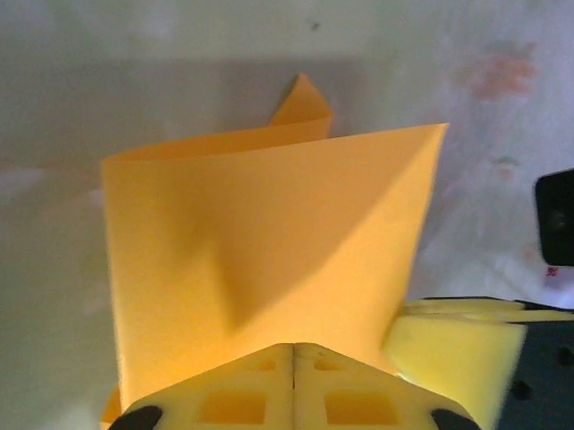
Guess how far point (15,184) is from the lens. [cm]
around 7.1 cm
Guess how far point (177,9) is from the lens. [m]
around 0.085 m
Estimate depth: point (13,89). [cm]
around 6.7 cm
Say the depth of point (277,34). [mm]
around 107 mm
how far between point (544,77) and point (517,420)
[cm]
around 29.0 cm
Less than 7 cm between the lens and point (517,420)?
no
